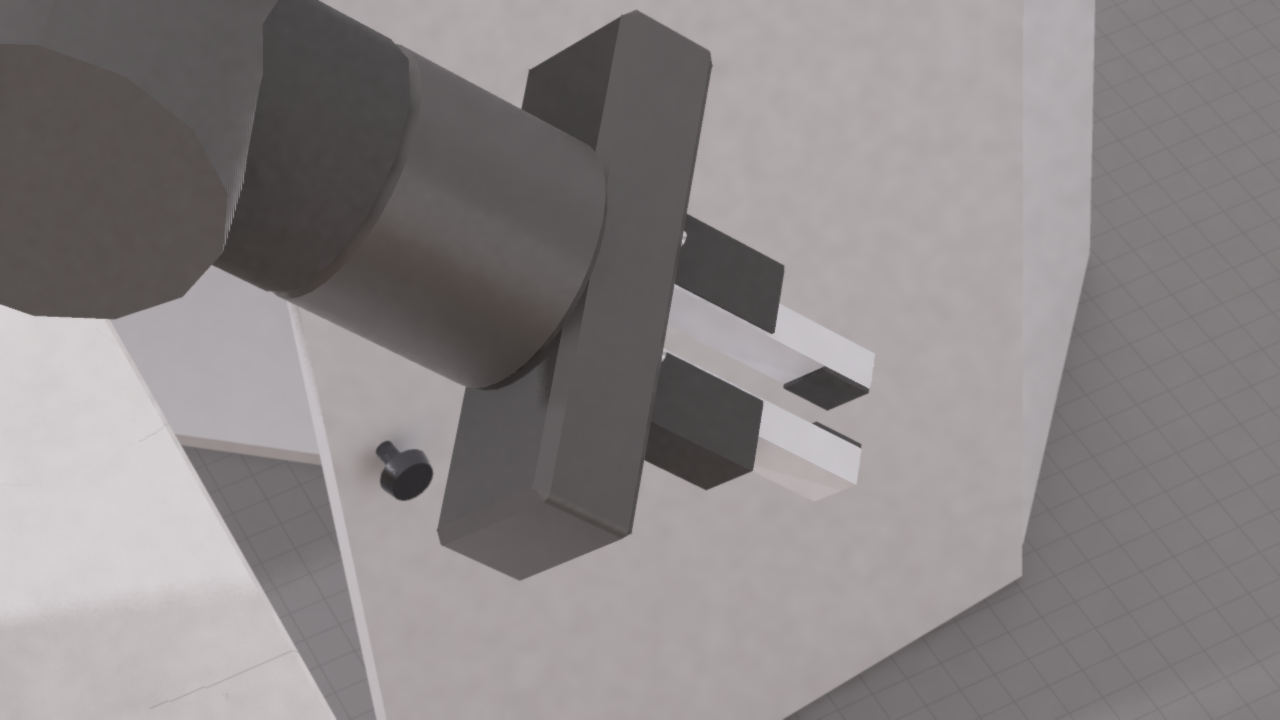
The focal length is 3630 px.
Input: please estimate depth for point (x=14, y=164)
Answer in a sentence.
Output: The camera is 3 ft from point (x=14, y=164).
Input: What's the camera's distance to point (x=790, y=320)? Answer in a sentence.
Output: Its depth is about 3 ft.
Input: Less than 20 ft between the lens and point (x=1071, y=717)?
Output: Yes
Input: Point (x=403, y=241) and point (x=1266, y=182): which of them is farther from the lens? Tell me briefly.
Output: Farther: point (x=1266, y=182)
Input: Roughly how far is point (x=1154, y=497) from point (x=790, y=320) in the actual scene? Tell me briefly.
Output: Around 4 ft, point to point.
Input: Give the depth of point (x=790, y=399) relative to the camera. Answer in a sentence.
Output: It's about 7 ft away.
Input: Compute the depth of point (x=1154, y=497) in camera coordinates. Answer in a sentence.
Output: It's roughly 8 ft from the lens.
